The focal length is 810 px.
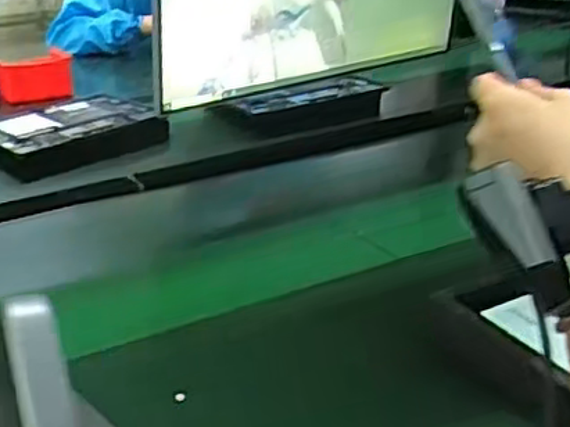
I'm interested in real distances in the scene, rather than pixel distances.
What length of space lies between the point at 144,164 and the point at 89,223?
0.286m

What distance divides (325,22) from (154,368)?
0.670 meters

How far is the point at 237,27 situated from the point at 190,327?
0.563m

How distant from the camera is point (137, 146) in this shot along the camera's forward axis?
1253 mm

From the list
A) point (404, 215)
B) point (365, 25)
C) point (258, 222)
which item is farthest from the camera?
point (365, 25)

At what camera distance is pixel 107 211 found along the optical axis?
0.993 m

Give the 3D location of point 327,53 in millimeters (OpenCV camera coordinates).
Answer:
(59, -231, 1207)

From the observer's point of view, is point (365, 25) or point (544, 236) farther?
point (365, 25)

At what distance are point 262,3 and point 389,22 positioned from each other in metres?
0.359

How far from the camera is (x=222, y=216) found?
3.301 feet

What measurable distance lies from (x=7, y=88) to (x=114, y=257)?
59.7cm

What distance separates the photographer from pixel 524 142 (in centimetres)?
52.2

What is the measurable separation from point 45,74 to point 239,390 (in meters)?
0.968

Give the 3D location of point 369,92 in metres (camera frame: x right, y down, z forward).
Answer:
(0.143, -0.210, 1.457)

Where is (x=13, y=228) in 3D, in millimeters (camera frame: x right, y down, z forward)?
(-334, 17, 966)

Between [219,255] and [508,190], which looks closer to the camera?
[508,190]

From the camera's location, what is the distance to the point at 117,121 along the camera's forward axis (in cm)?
123.7

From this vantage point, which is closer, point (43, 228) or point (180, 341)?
point (180, 341)

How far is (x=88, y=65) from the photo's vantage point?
5.758 ft

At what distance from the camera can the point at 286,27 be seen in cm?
112.5

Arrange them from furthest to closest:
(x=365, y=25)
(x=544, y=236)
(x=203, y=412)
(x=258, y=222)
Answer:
(x=365, y=25) → (x=258, y=222) → (x=203, y=412) → (x=544, y=236)

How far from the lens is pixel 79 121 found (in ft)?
4.043

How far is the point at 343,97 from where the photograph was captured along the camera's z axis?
1.451 meters
